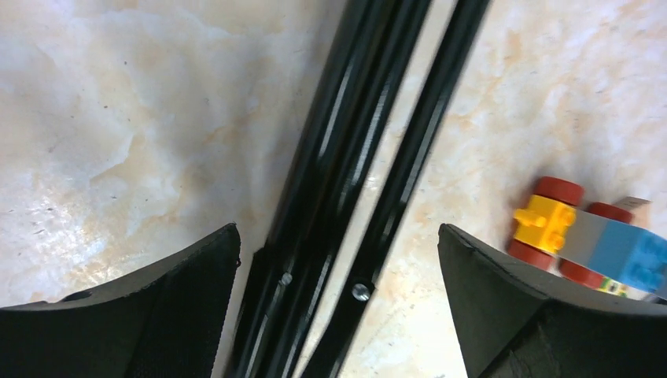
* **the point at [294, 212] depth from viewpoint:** 12.1 centimetres
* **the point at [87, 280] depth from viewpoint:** 15.0 centimetres
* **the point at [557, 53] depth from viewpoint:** 21.4 centimetres
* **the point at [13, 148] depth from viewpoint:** 13.0 centimetres
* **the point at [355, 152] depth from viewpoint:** 12.3 centimetres
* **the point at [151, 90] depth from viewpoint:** 14.1 centimetres
